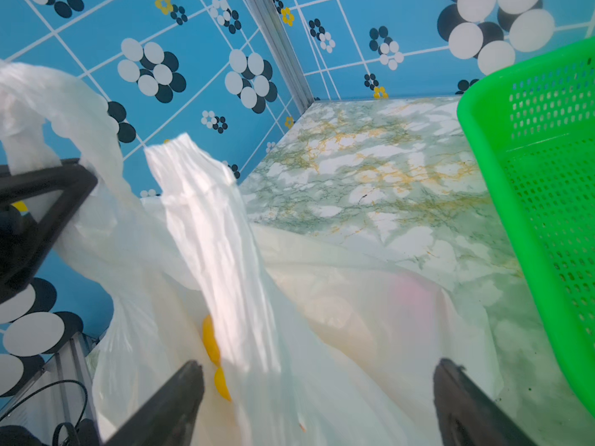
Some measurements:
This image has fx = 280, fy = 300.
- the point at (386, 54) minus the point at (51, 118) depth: 43.6 cm
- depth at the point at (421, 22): 47.6 cm
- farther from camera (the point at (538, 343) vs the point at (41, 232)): The point at (538, 343)
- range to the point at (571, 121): 32.4 cm
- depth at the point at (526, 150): 34.7 cm
